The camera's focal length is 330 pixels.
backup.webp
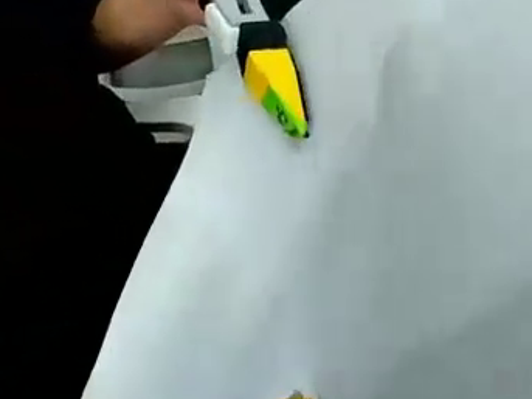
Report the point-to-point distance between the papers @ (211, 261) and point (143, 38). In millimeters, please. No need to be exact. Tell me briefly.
From the papers @ (211, 261) to point (143, 38) it is 250 millimetres.
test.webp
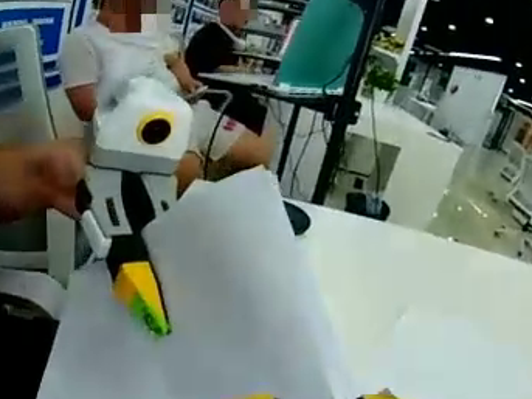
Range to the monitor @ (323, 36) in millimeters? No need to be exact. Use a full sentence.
Seen from the camera, the monitor @ (323, 36) lies at a depth of 659 millimetres.
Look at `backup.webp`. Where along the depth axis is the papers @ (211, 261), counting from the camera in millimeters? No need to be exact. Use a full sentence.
Relative to the camera, the papers @ (211, 261) sit at a depth of 181 millimetres.
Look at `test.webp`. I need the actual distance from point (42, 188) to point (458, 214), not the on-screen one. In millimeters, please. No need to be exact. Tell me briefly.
The distance separating point (42, 188) and point (458, 214) is roughly 3423 millimetres.
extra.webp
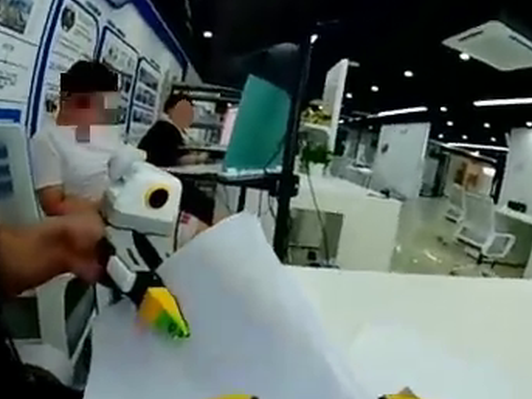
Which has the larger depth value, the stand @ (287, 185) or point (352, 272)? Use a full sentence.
Of the stand @ (287, 185) and point (352, 272), the more remote from the camera is the stand @ (287, 185).
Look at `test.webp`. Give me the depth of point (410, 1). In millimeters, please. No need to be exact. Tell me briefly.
The photo places point (410, 1) at a depth of 2930 millimetres.
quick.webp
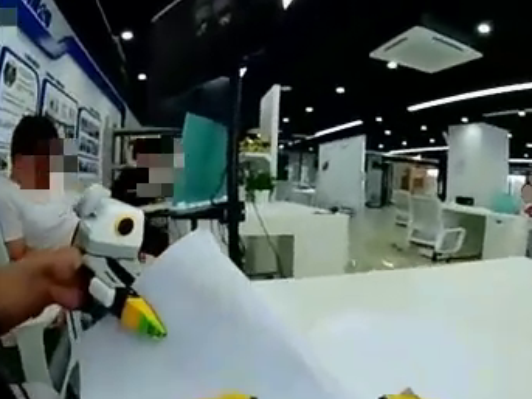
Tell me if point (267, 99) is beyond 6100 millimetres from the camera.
nope
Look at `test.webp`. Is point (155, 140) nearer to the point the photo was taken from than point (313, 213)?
yep
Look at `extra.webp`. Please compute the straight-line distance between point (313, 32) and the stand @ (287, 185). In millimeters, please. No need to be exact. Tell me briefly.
distance from point (313, 32) to the stand @ (287, 185) is roughly 428 millimetres
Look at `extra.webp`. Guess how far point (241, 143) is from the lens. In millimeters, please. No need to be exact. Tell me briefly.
The range from the camera to point (241, 143) is 810 millimetres.
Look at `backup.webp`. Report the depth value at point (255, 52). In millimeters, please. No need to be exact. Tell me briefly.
Point (255, 52) sits 147 millimetres from the camera.
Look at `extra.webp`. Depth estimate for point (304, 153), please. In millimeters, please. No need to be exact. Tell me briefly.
The distance between the lens and point (304, 153) is 3268 millimetres.
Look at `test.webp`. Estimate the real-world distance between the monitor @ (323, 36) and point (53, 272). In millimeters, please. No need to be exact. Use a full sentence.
The direct distance between the monitor @ (323, 36) and point (53, 272) works out to 769 millimetres.
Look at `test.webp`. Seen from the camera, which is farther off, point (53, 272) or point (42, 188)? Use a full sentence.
As for point (53, 272) and point (42, 188), the farther away is point (53, 272).
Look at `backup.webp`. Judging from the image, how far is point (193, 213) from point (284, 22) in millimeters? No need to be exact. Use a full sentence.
A straight line from point (193, 213) to point (284, 22) would be 127 millimetres long.
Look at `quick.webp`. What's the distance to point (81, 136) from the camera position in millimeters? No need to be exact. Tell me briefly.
Measured from the camera, point (81, 136) is 3257 millimetres away.
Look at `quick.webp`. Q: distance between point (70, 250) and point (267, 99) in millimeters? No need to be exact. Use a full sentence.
Taking depth into account, point (70, 250) and point (267, 99) are 3769 millimetres apart.
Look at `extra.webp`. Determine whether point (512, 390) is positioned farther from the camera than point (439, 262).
nope
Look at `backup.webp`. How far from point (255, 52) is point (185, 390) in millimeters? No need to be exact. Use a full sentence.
In the real scene, point (185, 390) and point (255, 52) are separated by 175 millimetres, point to point.
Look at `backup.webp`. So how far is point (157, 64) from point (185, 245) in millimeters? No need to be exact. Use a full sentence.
The vector from point (157, 64) to point (185, 245) has a length of 618 millimetres.
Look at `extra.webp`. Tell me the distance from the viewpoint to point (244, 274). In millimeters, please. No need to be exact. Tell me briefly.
The camera sees point (244, 274) at a depth of 264 millimetres.
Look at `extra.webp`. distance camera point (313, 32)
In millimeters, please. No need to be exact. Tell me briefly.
The distance from the camera to point (313, 32) is 708 millimetres.
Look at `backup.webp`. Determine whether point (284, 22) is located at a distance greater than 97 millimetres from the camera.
yep
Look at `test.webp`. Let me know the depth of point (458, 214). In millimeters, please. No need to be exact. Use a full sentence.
From where the picture was taken, point (458, 214) is about 2912 millimetres away.
